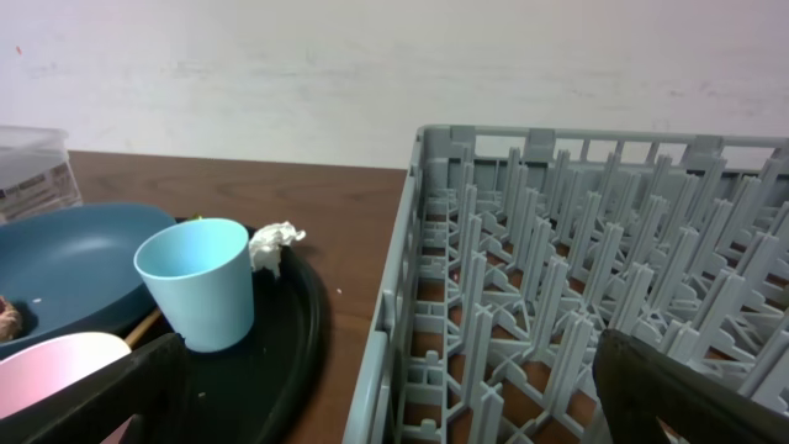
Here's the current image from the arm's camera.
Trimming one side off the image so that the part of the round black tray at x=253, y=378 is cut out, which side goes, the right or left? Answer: left
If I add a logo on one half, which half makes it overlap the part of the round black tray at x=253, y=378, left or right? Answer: left
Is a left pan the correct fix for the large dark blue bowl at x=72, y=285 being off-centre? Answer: yes
